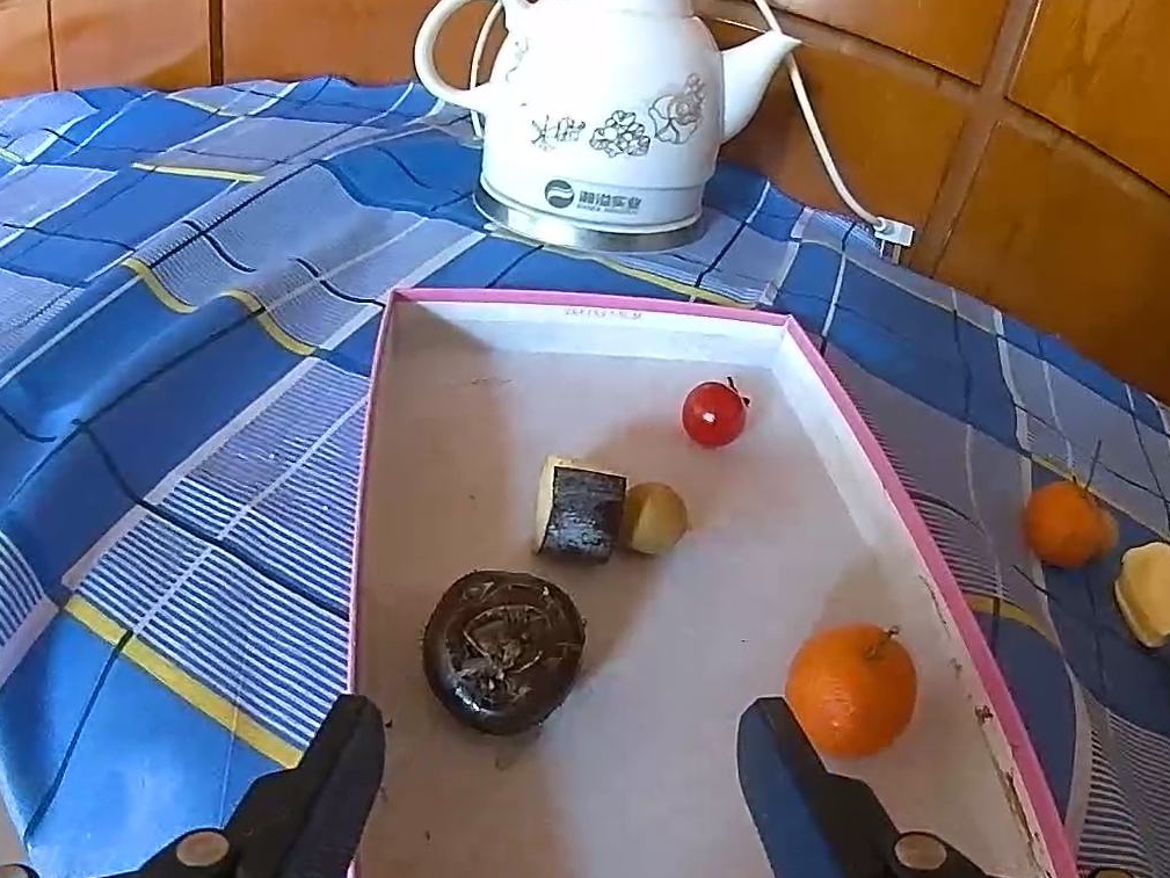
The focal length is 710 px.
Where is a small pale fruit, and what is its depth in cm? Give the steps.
Pixel: (656, 509)
Opposite edges: (652, 555), (659, 482)
Size in the image = sqrt((659 - 652)^2 + (555 - 482)^2) = 73 px
Actual size ≈ 2.4 cm
Distance from the camera = focal length * actual size / size in the image = 710 * 2.4 / 73 = 23.3 cm
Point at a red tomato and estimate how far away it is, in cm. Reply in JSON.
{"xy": [714, 405], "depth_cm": 27.1}
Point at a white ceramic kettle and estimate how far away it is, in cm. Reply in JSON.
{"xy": [611, 101], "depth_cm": 34.0}
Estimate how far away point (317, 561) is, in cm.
22.0
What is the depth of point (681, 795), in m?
0.182
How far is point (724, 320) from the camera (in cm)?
31.1
